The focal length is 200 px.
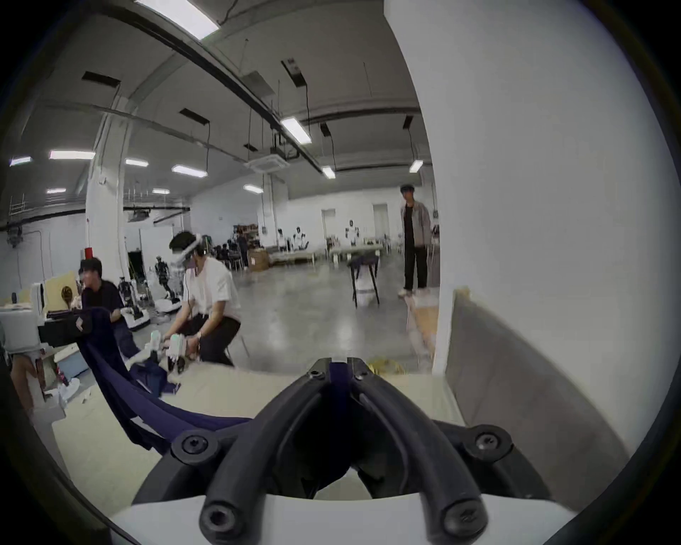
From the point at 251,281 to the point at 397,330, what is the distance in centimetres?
483.0

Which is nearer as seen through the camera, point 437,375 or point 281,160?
point 437,375

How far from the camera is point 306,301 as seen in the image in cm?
350.1

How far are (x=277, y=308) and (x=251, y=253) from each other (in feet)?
16.172

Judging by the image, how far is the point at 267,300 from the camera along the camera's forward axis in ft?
12.109

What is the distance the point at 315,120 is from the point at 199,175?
3813 millimetres

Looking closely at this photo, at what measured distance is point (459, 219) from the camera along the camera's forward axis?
0.787 m

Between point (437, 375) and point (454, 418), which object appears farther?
point (437, 375)

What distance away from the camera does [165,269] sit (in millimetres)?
3113

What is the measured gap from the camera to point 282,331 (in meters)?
2.403

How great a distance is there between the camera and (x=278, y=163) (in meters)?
5.017

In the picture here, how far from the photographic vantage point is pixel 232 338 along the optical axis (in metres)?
1.231

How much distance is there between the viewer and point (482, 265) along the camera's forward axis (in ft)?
2.015

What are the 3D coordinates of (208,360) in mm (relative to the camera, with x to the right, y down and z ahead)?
(-798, 527, 974)

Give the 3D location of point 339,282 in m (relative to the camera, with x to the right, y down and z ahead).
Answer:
(-0.020, 0.207, 4.584)

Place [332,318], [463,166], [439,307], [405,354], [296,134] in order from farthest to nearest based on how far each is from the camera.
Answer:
[296,134] > [332,318] > [405,354] > [439,307] > [463,166]

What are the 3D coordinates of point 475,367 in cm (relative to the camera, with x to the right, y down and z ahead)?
(39.4, 27.5, 46.5)

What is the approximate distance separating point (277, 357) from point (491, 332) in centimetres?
189.6

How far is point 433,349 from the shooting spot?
1.609 m

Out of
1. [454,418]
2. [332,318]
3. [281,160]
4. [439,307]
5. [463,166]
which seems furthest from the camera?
[281,160]

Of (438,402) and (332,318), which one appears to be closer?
(438,402)

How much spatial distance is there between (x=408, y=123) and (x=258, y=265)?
8.088 m

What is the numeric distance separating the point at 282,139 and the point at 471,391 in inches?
234.00
